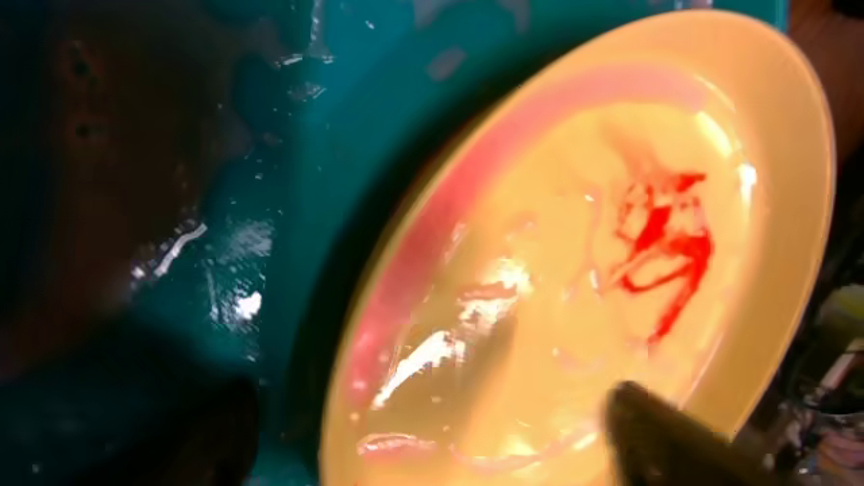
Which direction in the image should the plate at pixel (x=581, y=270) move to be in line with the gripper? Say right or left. left
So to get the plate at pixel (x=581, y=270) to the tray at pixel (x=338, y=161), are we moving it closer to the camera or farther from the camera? closer
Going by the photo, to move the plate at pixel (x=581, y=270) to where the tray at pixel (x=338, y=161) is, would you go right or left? left
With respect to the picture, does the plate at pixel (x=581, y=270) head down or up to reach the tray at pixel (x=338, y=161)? up
